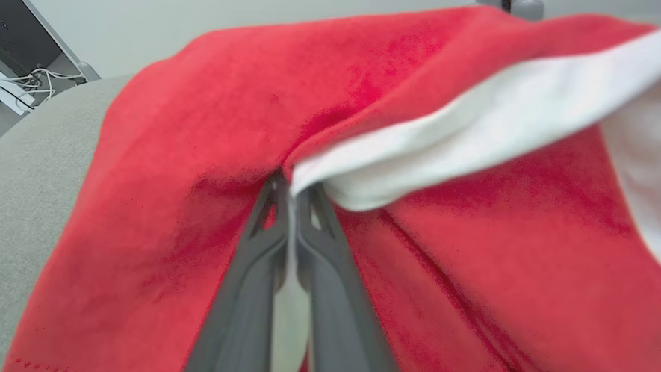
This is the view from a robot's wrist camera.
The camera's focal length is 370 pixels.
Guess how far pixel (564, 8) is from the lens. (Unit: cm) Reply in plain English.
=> Roughly 49.5 cm from the viewpoint.
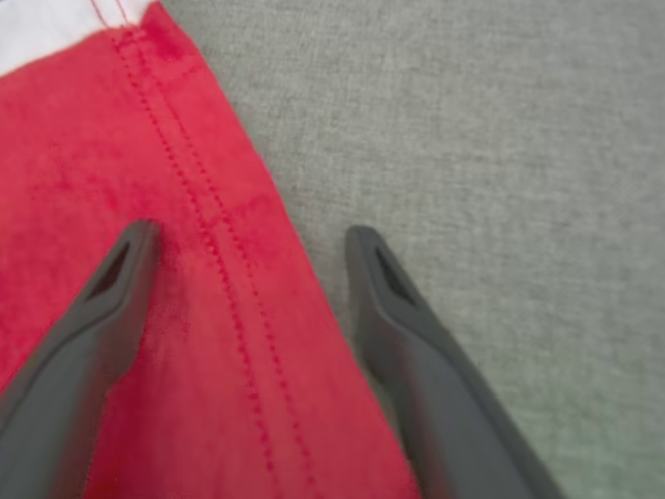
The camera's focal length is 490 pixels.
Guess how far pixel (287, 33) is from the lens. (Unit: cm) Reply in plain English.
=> Roughly 12.0 cm from the viewpoint.
